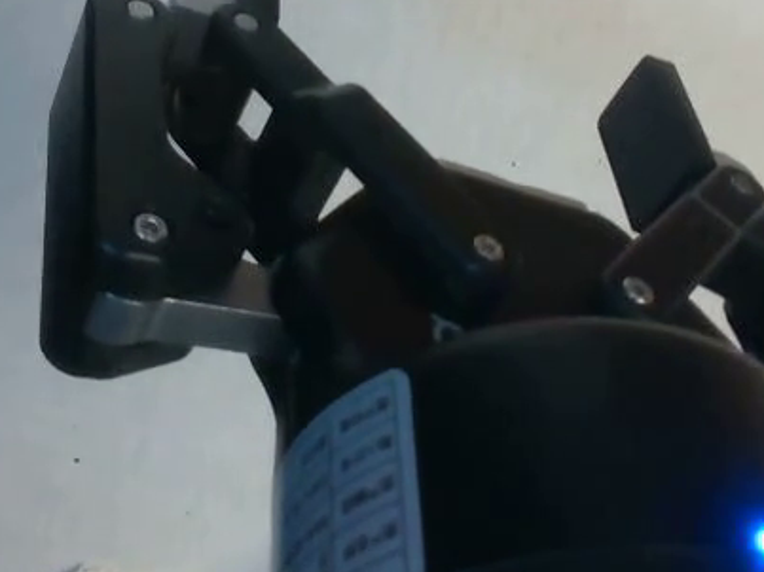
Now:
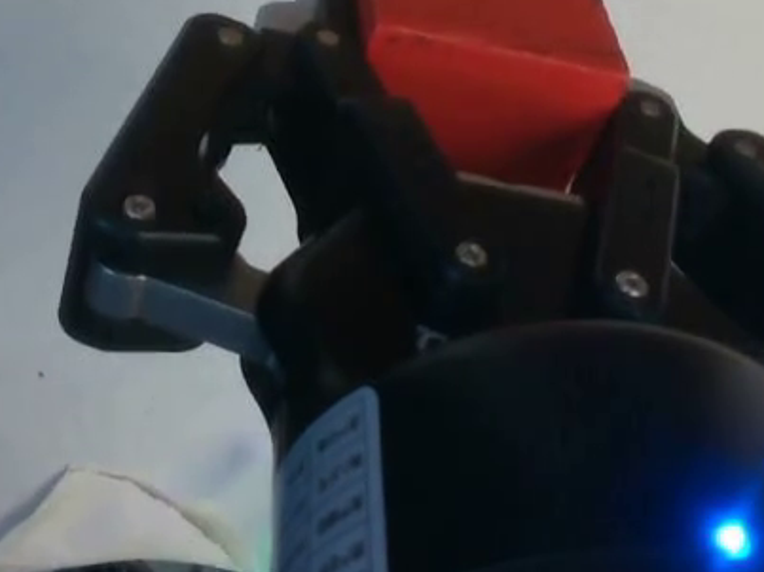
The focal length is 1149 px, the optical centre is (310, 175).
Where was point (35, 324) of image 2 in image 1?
[84, 403]
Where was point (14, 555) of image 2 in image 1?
out of view
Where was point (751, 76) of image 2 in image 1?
out of view
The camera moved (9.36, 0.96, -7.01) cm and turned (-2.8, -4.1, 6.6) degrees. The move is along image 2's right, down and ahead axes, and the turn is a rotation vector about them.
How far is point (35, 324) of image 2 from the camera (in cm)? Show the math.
In image 1: (84, 403)
Lens distortion: small
Without the rotation = (84, 403) rotated by (2.8, 4.1, -6.6) degrees = (194, 362)
Shift in x = 194 - 35 = 159 px
Pixels from centre = 194 - 310 = -116 px
Depth = (focal length * move right - pixels from centre * move ahead) / shift = (1149 * 9.36 - (-116) * (-7.01)) / 159 = (10754.64 - 813.16) / 159 = 9941.48 / 159 = 62.5 cm
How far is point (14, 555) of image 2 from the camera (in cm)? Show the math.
In image 1: out of view, so can't triangulate
Depth by eye ≈ 74.0 cm
